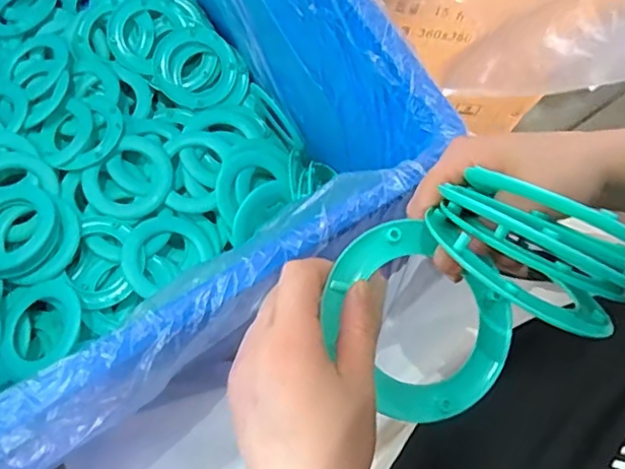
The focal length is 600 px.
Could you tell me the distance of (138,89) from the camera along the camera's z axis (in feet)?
2.549

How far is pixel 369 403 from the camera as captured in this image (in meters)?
0.293

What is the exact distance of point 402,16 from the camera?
79.8 centimetres

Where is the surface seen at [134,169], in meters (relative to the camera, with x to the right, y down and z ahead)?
(-0.219, -0.081, 0.731)

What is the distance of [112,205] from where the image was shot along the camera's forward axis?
2.297 feet

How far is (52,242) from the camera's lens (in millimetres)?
670

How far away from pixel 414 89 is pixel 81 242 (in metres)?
0.431

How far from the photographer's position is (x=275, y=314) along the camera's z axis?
298 mm

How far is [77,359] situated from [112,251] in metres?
0.324

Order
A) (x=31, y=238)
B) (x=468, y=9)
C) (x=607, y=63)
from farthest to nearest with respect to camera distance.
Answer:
(x=468, y=9), (x=31, y=238), (x=607, y=63)

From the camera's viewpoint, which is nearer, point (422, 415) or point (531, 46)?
point (422, 415)

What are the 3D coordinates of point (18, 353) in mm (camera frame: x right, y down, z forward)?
(-315, 128, 630)

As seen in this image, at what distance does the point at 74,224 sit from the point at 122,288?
0.095 meters

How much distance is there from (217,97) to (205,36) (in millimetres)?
89

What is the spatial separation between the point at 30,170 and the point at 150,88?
187mm

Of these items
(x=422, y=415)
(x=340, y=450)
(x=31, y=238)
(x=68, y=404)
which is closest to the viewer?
(x=340, y=450)

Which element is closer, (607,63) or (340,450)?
(340,450)

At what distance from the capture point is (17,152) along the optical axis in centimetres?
70.3

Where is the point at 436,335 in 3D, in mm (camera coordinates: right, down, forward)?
(92, 75, 453)

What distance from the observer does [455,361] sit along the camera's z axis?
0.430m

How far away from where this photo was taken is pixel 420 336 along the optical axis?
18.18 inches

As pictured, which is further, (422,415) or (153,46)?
(153,46)

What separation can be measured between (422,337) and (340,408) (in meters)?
0.191
